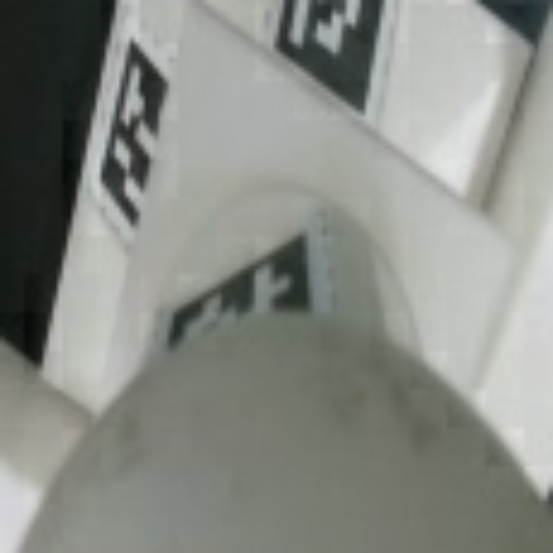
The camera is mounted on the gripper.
**in the picture how much farther away the spot at pixel (536, 339) is than the spot at pixel (194, 40)
Measure in millimetres. Reply in plain English.**
Roughly 51 millimetres.

**Compute the depth of the spot at pixel (84, 387) in camera coordinates. Measure in millimetres. Reply in plain English.**
Estimated at 185 millimetres.

**Going by depth from the camera, is the spot at pixel (502, 189) the nearer one relative to the spot at pixel (372, 137)? Answer yes or no.**
No

**distance from camera to the spot at pixel (512, 137) (millimetres)? Reply in plain English.**
It's about 186 millimetres away.

**What is the Euclidean distance between the spot at pixel (372, 137) and the spot at pixel (502, 189) (millimetres)? Reply in plain English.**
I get 71 millimetres.

**Estimate depth: the spot at pixel (271, 213). Measure in millimetres. Reply in plain English.**
Close to 118 millimetres.

